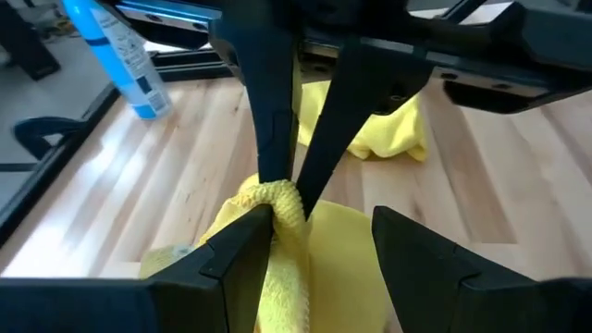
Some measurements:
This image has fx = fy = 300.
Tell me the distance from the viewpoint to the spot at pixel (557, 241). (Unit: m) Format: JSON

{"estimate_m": 0.264}

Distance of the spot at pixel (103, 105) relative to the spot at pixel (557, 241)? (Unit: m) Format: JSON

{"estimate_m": 0.619}

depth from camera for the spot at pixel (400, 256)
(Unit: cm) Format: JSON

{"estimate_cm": 8.3}

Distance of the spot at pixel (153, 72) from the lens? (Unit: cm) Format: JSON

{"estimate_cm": 43.7}

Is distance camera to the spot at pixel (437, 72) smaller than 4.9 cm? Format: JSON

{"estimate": false}

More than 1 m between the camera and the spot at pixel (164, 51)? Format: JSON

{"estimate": false}

